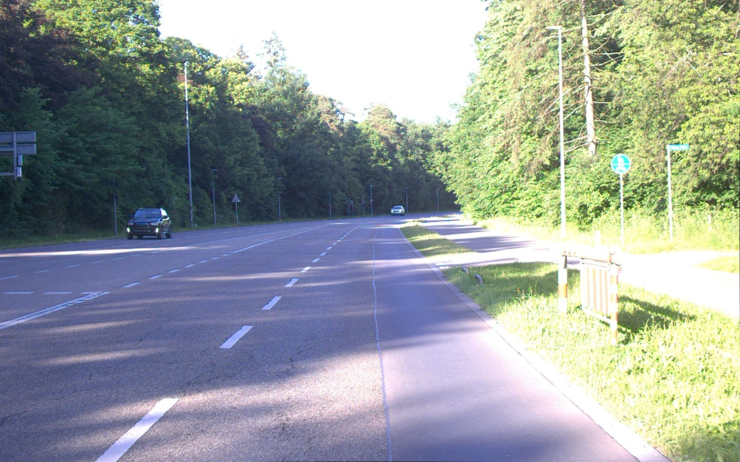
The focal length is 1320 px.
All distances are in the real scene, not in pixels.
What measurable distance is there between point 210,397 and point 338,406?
1.25 meters

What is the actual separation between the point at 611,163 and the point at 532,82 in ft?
83.1

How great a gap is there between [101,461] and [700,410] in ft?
16.1

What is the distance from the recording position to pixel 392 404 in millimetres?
10619

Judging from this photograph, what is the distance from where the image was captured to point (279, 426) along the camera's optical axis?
9563 millimetres

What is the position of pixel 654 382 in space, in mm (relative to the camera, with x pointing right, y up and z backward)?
(2498, -1348, -11499)

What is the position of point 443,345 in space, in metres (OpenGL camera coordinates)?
(0.88, -1.38, -15.39)

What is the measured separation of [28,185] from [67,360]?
53756mm

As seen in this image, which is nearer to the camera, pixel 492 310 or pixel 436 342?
pixel 436 342

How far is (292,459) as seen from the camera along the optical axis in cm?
823

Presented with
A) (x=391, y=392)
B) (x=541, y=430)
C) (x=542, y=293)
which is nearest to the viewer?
(x=541, y=430)

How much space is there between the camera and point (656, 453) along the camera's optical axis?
28.1 feet

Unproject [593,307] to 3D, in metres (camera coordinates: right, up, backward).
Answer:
(3.32, -1.18, -19.39)

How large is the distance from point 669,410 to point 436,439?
2042mm

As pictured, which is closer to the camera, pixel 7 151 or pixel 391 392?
pixel 391 392

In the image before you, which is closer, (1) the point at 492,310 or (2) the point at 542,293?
(1) the point at 492,310

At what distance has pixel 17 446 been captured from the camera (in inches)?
339

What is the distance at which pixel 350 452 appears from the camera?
8541mm

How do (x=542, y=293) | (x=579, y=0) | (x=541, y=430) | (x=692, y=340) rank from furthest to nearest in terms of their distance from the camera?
1. (x=579, y=0)
2. (x=542, y=293)
3. (x=692, y=340)
4. (x=541, y=430)

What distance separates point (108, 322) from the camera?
1834 cm

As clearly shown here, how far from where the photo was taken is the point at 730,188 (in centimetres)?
4529

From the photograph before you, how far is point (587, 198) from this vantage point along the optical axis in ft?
183

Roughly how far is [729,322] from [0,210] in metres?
54.2
